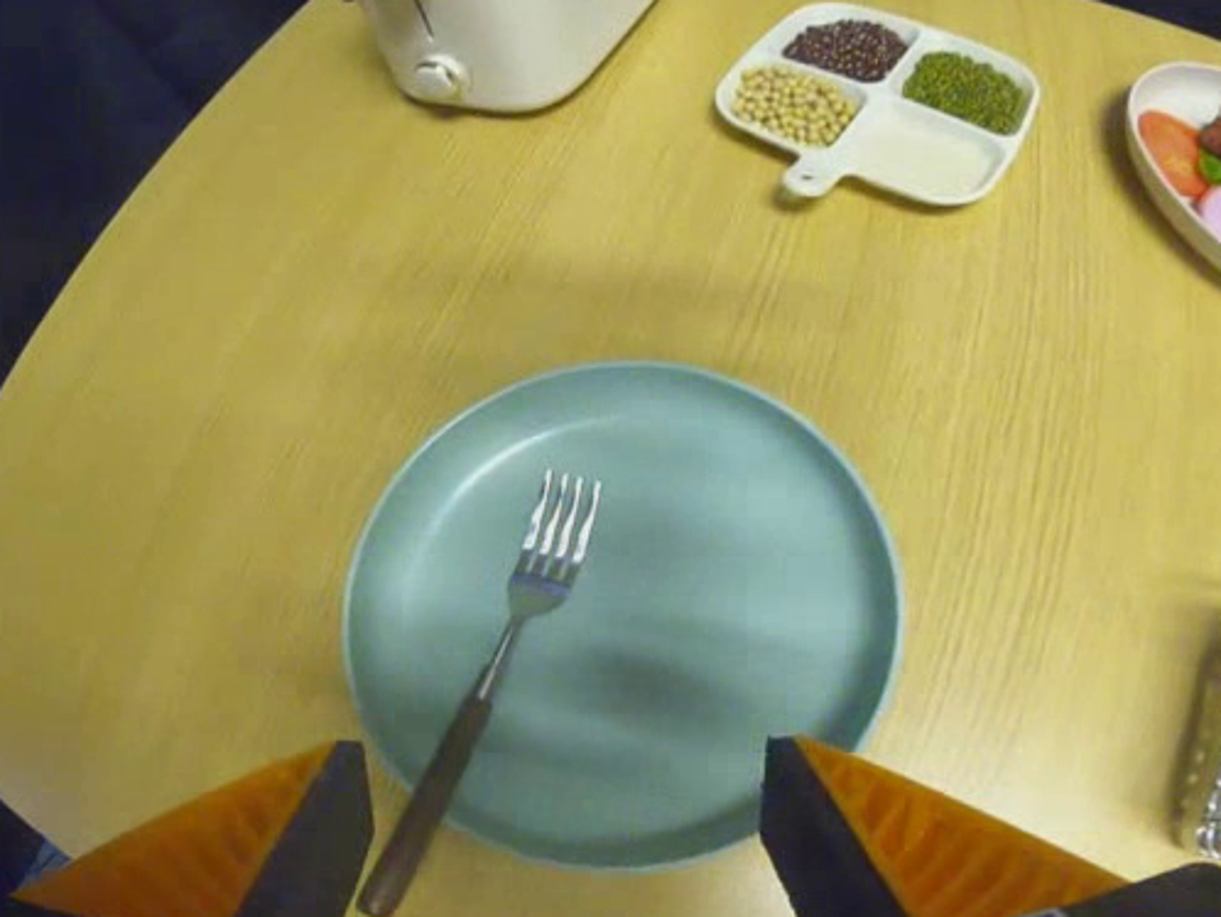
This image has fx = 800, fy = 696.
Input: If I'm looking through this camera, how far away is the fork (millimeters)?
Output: 308 mm.
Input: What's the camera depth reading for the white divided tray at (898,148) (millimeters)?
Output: 363 mm.
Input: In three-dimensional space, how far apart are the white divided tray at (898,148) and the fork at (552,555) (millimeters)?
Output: 291 mm.
